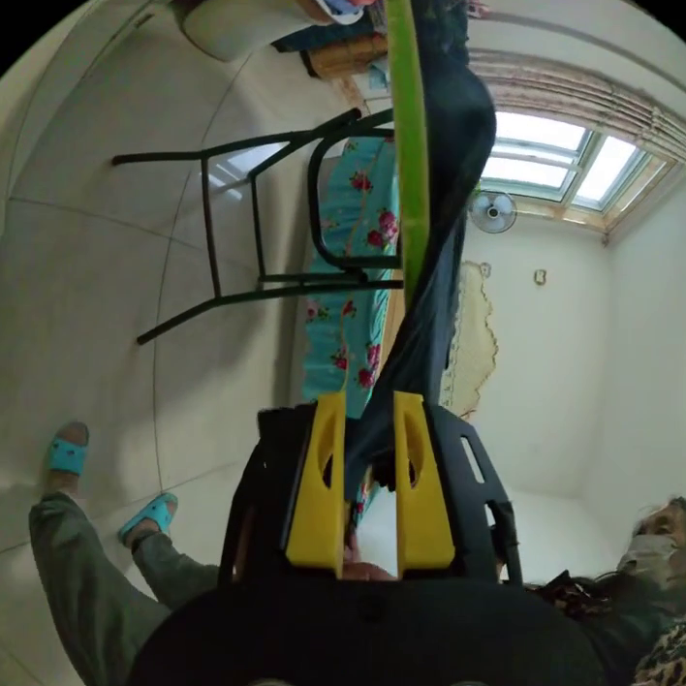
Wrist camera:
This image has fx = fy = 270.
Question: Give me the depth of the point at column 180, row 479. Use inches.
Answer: 36.3 in.

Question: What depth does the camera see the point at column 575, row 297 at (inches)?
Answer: 114.2 in.

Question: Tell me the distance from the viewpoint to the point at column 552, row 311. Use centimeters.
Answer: 304.5 cm.

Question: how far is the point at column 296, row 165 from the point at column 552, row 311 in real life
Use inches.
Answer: 138.2 in.

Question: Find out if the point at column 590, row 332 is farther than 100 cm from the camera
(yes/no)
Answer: Yes.

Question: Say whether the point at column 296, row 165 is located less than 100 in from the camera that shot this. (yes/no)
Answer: Yes.

